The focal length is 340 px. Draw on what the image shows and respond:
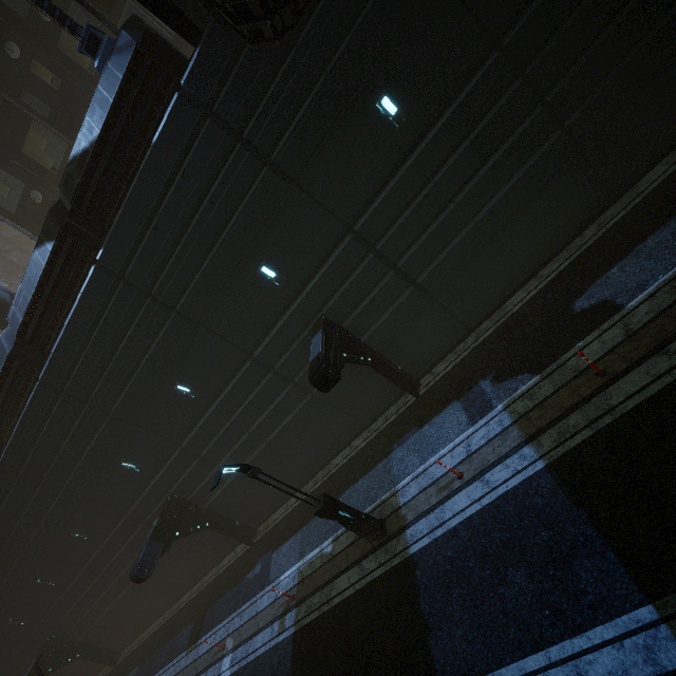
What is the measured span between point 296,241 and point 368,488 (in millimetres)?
9217

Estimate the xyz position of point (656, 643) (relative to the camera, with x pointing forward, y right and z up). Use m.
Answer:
(5.10, 4.80, -4.61)

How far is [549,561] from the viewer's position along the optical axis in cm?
676

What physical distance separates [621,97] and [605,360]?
7374mm

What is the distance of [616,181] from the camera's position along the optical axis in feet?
34.4

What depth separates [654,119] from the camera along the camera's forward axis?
973 centimetres

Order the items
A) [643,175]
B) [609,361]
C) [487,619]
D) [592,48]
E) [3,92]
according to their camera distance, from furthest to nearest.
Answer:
1. [3,92]
2. [643,175]
3. [592,48]
4. [609,361]
5. [487,619]

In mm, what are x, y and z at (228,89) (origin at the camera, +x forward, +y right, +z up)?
(8969, -2901, 6600)

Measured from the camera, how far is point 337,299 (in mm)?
11875

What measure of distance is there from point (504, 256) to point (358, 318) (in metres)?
5.39

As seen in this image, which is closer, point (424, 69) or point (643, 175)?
point (424, 69)

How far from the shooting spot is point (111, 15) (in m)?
15.5

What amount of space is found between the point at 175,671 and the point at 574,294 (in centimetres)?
2394

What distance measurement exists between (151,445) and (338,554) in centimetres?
945

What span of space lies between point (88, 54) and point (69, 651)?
33799mm

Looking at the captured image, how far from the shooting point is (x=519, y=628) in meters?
6.54

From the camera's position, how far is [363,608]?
9.70m

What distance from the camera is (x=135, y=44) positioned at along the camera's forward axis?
29.2 ft

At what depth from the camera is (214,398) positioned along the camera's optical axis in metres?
14.3

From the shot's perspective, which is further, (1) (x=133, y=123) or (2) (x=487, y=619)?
(1) (x=133, y=123)

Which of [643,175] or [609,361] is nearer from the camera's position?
[609,361]

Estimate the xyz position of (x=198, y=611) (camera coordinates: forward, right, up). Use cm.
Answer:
(1822, -754, -1472)

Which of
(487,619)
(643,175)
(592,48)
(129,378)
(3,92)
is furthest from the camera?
(3,92)
